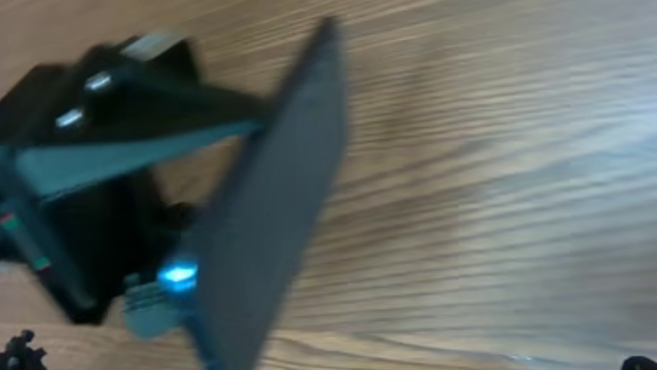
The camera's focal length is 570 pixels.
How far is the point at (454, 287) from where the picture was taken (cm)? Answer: 34.8 cm
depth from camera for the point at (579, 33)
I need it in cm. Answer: 32.0 cm
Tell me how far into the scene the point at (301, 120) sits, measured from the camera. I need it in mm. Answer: 225 mm
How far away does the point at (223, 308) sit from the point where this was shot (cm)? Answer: 17.6 cm
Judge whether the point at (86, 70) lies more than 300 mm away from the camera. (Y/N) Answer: N
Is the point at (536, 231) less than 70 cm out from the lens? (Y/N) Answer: Y
